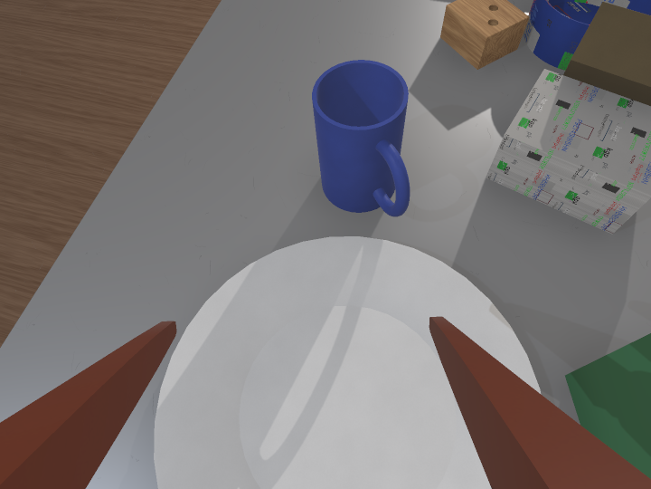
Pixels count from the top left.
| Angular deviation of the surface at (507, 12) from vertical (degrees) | 90 |
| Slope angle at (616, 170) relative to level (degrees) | 0 |
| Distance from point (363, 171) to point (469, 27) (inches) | 8.5 |
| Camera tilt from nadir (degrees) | 28 |
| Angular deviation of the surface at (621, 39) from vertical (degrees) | 63 |
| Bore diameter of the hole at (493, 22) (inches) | 0.4 |
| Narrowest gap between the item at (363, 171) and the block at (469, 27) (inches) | 5.8 |
